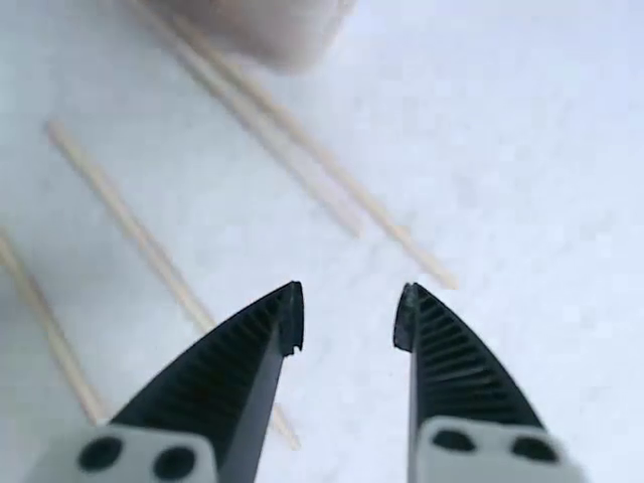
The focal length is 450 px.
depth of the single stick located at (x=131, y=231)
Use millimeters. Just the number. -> 210
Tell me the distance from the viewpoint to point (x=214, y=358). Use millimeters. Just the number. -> 101
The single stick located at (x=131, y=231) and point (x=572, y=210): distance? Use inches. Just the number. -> 9.0
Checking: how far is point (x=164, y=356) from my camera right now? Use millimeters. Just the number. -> 213
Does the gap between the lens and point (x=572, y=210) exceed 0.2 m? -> Yep.
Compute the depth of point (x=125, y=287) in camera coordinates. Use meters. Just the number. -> 0.209
